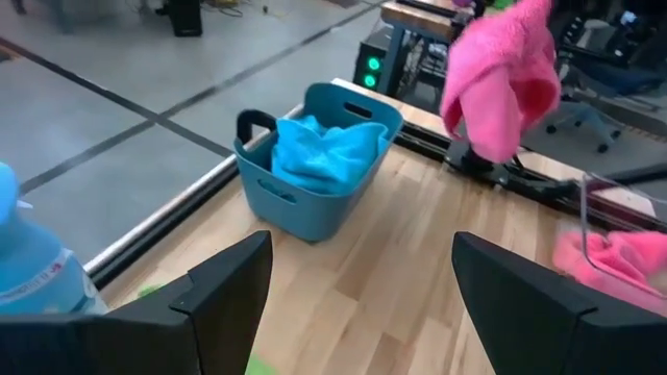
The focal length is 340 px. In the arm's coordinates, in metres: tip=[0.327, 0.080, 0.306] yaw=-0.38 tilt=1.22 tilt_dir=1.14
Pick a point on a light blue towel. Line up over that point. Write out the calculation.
Light blue towel: pixel (320, 149)
Going straight down, the gripper lands: below the picture
Offset right in the picture ≈ -0.006 m
Offset up in the picture ≈ 0.380 m
Picture right, in the arm's axes = (cos(yaw), sin(yaw)) = (cos(-0.38), sin(-0.38)) = (0.929, -0.371)
Picture up, in the arm's axes = (-sin(yaw), cos(yaw)) = (0.371, 0.929)
Move = offset right × picture right + offset up × picture up = -0.006 × (0.929, -0.371) + 0.380 × (0.371, 0.929) = (0.135, 0.355) m
Target = tip + move = (0.327, 0.080) + (0.135, 0.355) = (0.462, 0.435) m
Length of the move = √(0.135² + 0.355²) = 0.380 m
Lined up before moving (within 0.02 m)? 0.380 ≥ 0.02, so no
